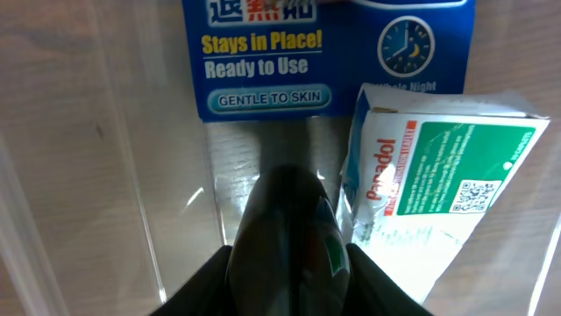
Determine the distance from the point at (318,253) to the point at (254,86). Report lengths in millimetres.
62

Determine the distance from the point at (194,188) to the point at (27,154). Report lengths in millimetres.
85

Determine the distance from the point at (298,84) to the point at (541,246). Report lengths in millimetres.
179

Compute the depth of the point at (194,188) in camera coordinates. Report lengths in millimetres.
151

What depth would a depth sensor at the camera report for the point at (254,86) (millimetres)?
104

